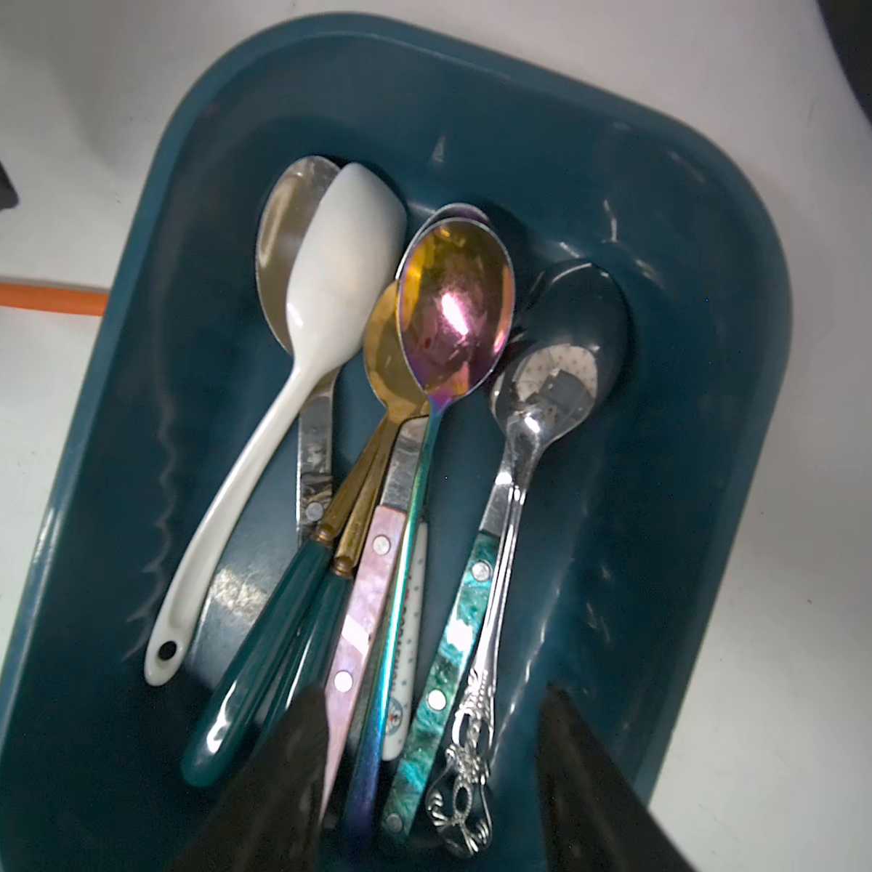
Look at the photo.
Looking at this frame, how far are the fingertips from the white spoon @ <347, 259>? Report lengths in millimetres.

about 123 mm

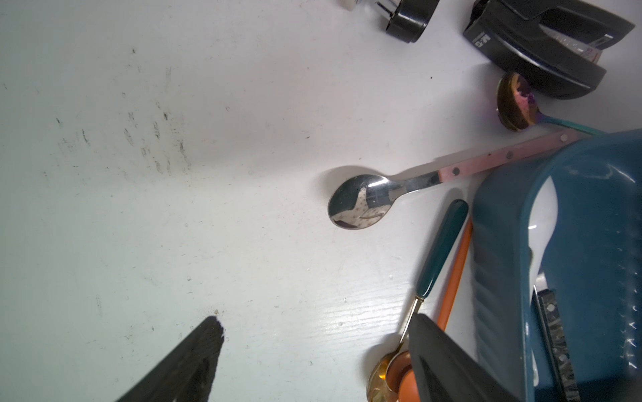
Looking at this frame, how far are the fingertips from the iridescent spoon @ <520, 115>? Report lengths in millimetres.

about 215 mm

